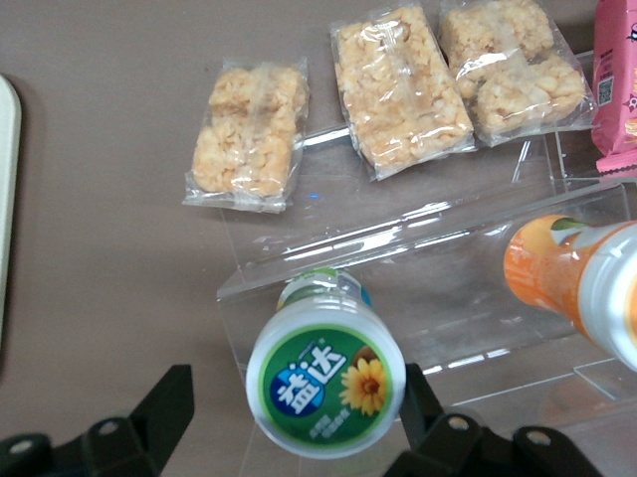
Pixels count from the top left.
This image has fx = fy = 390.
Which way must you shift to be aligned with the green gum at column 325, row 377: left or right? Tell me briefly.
To reach the green gum at column 325, row 377, the hand has to go right.
